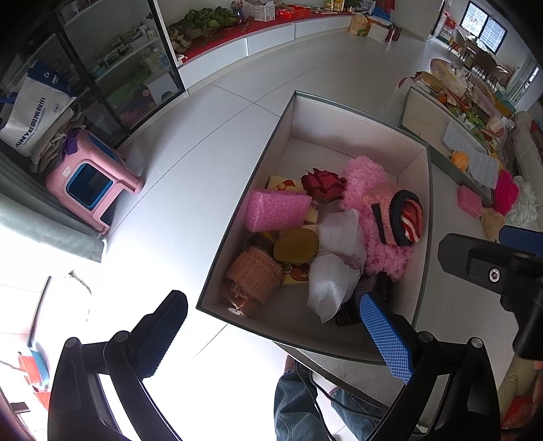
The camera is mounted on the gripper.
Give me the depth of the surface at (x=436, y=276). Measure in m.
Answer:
0.250
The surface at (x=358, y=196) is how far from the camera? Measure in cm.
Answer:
21.5
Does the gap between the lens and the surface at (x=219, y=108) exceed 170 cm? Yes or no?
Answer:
No.
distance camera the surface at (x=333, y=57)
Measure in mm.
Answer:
1185
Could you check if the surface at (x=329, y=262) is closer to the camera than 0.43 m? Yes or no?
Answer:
Yes.
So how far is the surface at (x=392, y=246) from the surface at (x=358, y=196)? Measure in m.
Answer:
0.066
